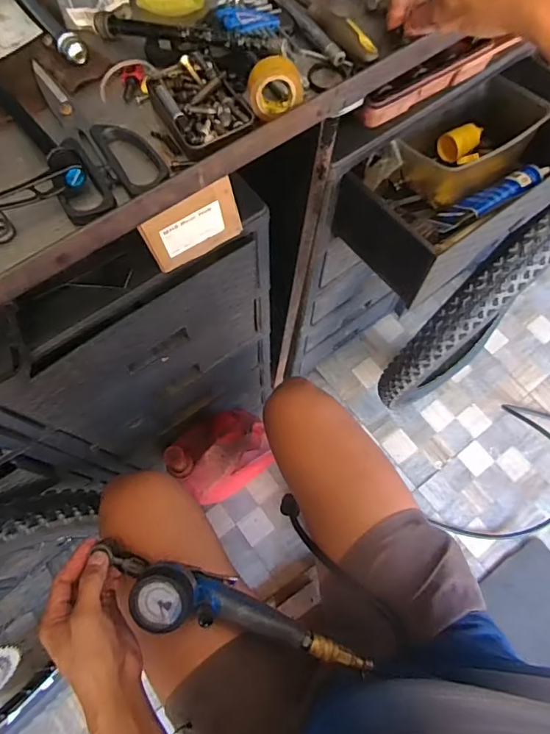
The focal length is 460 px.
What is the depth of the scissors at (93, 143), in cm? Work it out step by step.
Opposite edges: (34, 59), (104, 213)
Real span across the view ≈ 13.5 cm
Apparent span = √((104 − 34)² + (213 − 59)²) = 169 px
Distance from the camera = focal length × real span ÷ apparent span = 460 × 13.5 ÷ 169 = 36.7 cm
